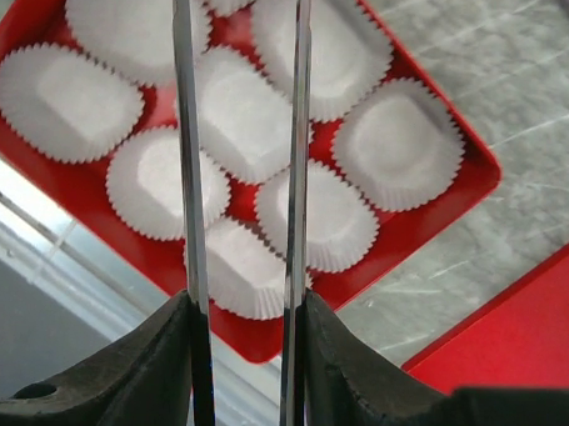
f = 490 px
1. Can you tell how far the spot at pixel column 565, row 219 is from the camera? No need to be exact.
35 centimeters
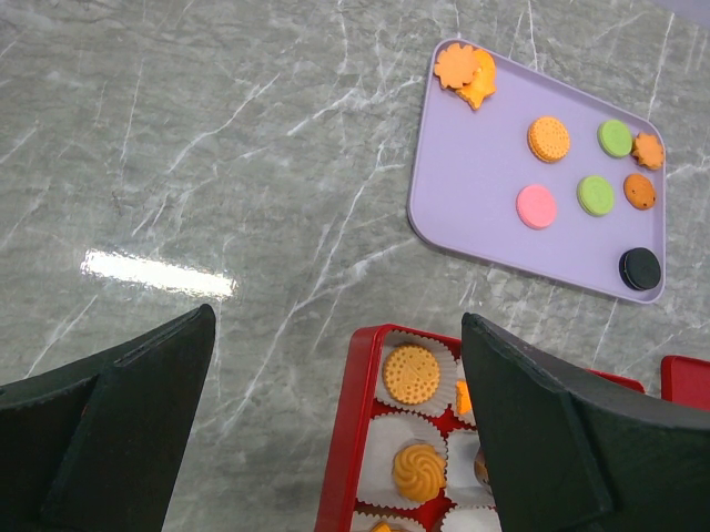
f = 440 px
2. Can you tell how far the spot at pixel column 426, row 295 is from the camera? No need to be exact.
39 centimeters
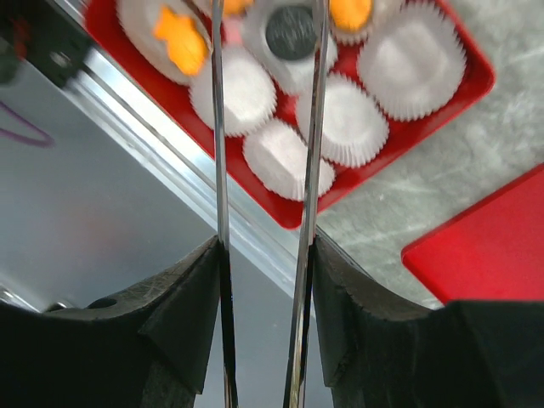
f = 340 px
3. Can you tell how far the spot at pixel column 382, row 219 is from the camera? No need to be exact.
35 centimeters
